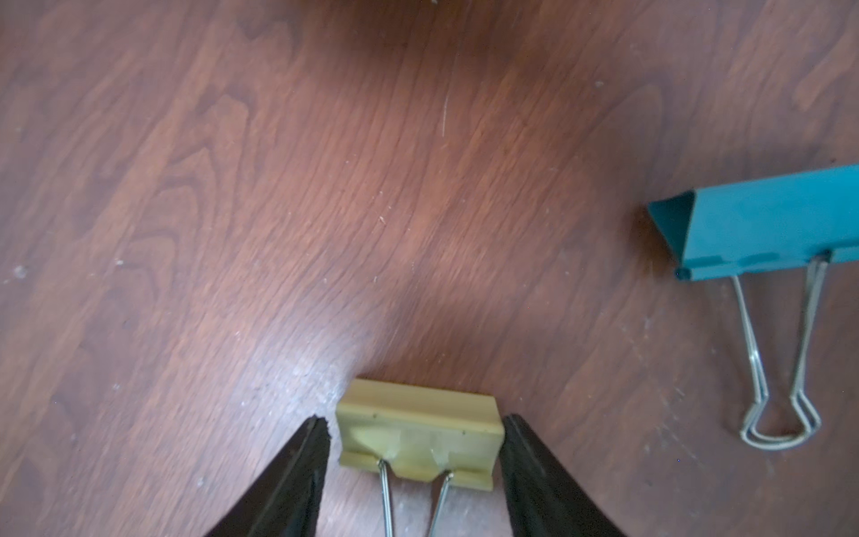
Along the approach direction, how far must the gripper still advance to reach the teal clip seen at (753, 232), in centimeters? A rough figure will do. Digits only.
2
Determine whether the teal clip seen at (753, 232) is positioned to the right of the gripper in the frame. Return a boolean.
True
